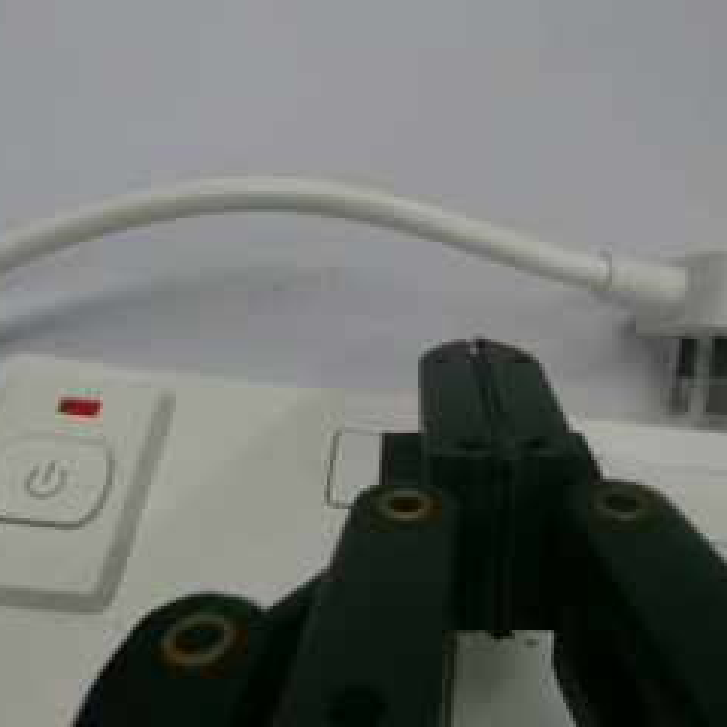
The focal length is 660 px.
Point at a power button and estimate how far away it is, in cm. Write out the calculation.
Position in the image: (49, 474)
Edges: (45, 525), (53, 438)
Size in the image = sqrt((53 - 45)^2 + (525 - 438)^2) = 87 px
True size: about 1.4 cm
Depth = focal length * true size / size in the image = 660 * 1.4 / 87 = 10.6 cm
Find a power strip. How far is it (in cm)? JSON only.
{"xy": [140, 483], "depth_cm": 10.5}
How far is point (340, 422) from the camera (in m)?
0.116
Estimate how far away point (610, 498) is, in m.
0.072
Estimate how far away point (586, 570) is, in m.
0.065
